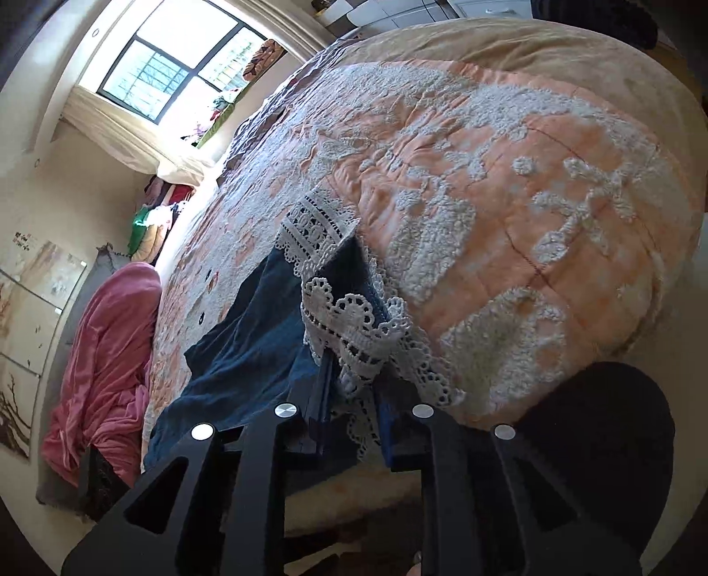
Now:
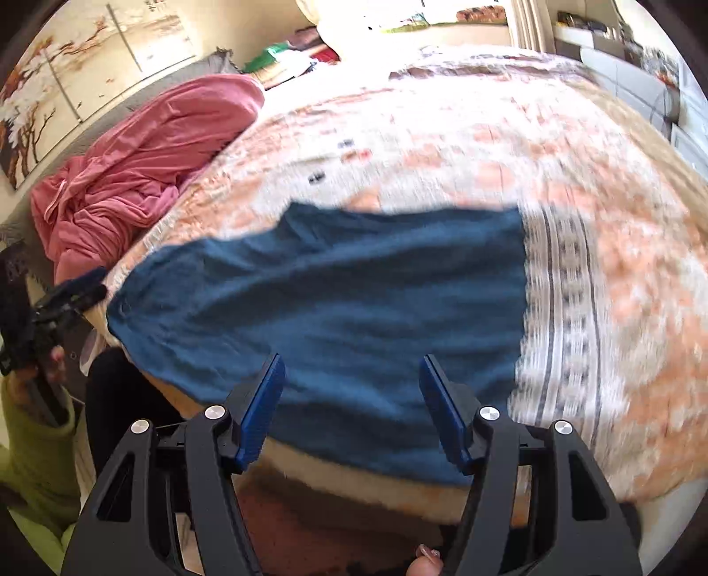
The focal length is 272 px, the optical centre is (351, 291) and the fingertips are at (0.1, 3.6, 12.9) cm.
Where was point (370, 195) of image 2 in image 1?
[225, 308]
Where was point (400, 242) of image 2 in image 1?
[235, 334]
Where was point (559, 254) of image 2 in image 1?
[307, 239]
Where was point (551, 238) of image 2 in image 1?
[295, 236]
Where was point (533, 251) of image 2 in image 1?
[292, 256]
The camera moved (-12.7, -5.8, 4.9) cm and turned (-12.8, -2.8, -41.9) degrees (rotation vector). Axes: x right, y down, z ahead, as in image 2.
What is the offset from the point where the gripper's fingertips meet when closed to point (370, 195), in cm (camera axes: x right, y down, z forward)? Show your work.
Match in image 1: (225, 308)
Lens distortion: too large to triangulate
Depth: about 29.8 cm
Right of the camera: about 2.1 cm
Down from the camera: about -11.0 cm
From the fingertips = (right, down, depth) - fingertips = (2.1, -11.0, 29.8) - (0.1, 3.6, 12.9) = (2.0, -14.6, 16.9) cm
Between the fingers? no
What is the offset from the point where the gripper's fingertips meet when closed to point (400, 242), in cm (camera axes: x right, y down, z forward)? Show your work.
Match in image 1: (235, 334)
Lens distortion: too large to triangulate
Depth: about 21.2 cm
Right of the camera = (x - centre x) * depth / focal length = (400 - 351) * 21.2 / 272 = 3.8 cm
Down from the camera = (y - centre y) * depth / focal length = (242 - 291) * 21.2 / 272 = -3.8 cm
From the fingertips = (right, down, depth) - fingertips = (3.8, -3.8, 21.2) - (0.1, 3.6, 12.9) = (3.7, -7.4, 8.3) cm
Between the fingers? no
